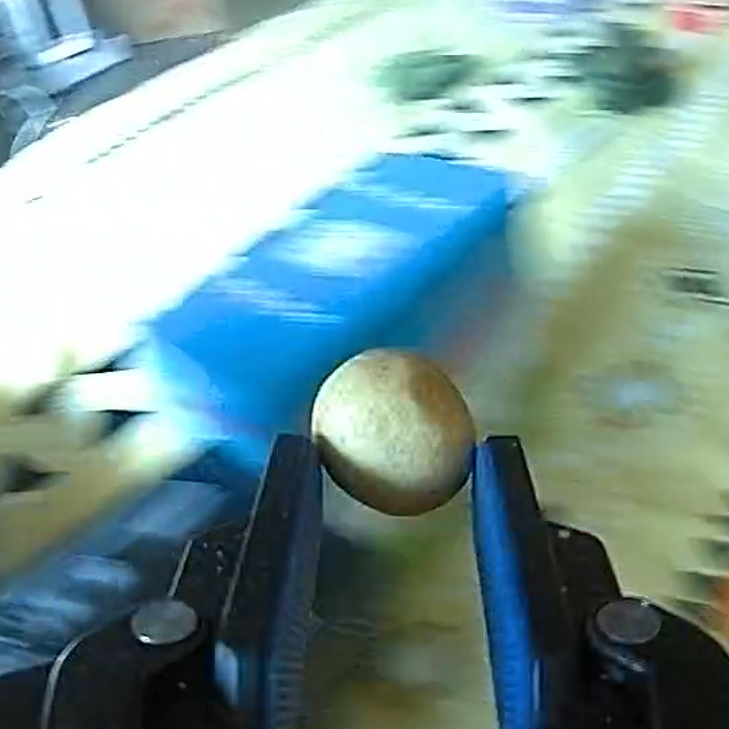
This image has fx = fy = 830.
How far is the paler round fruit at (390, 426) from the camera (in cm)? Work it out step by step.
Real size ≈ 2.6 cm
Opposite edges: (357, 356), (431, 510)
Apparent size = √((431 − 357)² + (510 − 356)²) = 171 px
Distance from the camera = focal length × real size ÷ apparent size = 830 × 2.6 ÷ 171 = 12.6 cm
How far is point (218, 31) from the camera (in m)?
1.753
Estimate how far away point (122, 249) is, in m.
0.686
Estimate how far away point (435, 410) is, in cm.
11.8
